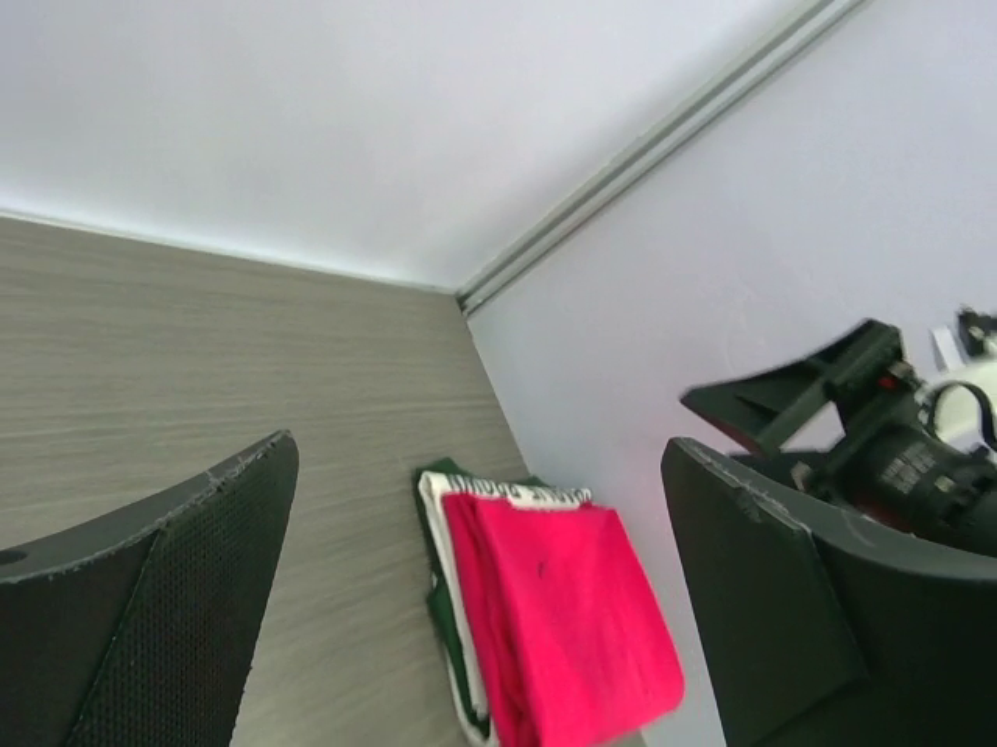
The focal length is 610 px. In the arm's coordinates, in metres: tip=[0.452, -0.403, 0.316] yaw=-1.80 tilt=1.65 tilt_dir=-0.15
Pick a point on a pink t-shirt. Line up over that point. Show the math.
Pink t-shirt: pixel (570, 607)
Going straight down, the gripper lands at: (86, 730)
Error right in the picture ≈ 0.301 m
Error up in the picture ≈ 0.137 m
Picture right, in the arm's axes = (cos(yaw), sin(yaw)) = (cos(-1.80), sin(-1.80)) = (-0.227, -0.974)
Picture up, in the arm's axes = (-sin(yaw), cos(yaw)) = (0.974, -0.227)
Move = error right * picture right + error up * picture up = 0.301 * (-0.227, -0.974) + 0.137 * (0.974, -0.227) = (0.065, -0.324) m
New position = tip + move = (0.452, -0.403) + (0.065, -0.324) = (0.517, -0.727) m
Length of the move = sqrt(0.065^2 + (-0.324)^2) = 0.330 m
Lined up already (within 0.02 m)? 0.330 >= 0.02, so no
